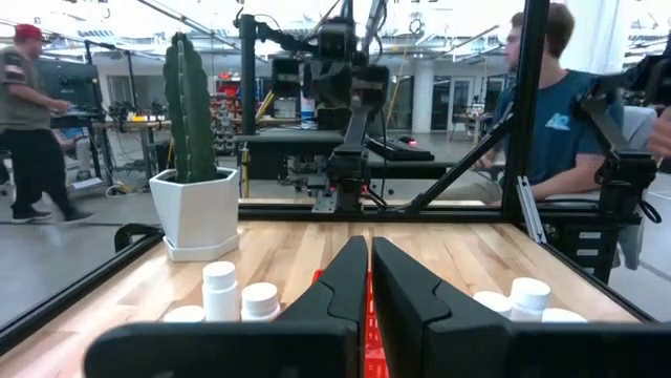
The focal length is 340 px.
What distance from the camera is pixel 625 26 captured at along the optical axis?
2.368 meters

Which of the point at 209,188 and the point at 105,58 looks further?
the point at 105,58

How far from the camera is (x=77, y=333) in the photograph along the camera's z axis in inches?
14.27

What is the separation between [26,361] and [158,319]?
115 millimetres

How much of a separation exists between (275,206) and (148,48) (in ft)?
12.881

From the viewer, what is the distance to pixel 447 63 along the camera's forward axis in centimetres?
338.1

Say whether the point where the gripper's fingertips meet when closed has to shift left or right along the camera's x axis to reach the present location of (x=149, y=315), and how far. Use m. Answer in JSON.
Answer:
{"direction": "left", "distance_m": 0.227}

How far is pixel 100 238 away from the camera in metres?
2.439

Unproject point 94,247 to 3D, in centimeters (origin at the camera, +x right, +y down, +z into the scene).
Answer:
(-168.0, 38.1, 231.7)

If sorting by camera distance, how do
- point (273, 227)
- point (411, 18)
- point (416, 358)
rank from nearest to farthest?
point (416, 358), point (273, 227), point (411, 18)

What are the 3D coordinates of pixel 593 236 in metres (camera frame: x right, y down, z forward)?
(0.504, 0.088, 0.663)

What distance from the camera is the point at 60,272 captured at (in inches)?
79.57

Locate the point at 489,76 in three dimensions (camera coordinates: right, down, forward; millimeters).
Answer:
(1512, -1163, 3393)

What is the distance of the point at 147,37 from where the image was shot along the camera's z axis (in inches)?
143.11

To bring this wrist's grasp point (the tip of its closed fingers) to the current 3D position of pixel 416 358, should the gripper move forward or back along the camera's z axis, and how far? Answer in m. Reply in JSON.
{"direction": "back", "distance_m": 0.046}

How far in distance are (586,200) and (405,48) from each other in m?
3.008

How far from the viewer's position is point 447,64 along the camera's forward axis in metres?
3.384

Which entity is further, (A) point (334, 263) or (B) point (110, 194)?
(B) point (110, 194)

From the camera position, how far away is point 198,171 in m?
0.525

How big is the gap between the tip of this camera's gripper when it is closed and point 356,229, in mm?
474

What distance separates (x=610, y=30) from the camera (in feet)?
7.866

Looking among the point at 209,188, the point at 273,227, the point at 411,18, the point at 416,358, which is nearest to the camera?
the point at 416,358

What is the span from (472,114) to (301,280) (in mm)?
3470

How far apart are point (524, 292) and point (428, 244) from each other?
0.231m

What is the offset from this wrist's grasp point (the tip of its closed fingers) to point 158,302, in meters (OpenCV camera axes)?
(-0.228, 0.115, 0.300)

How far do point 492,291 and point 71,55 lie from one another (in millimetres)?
4710

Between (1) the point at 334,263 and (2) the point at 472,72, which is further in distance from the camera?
(2) the point at 472,72
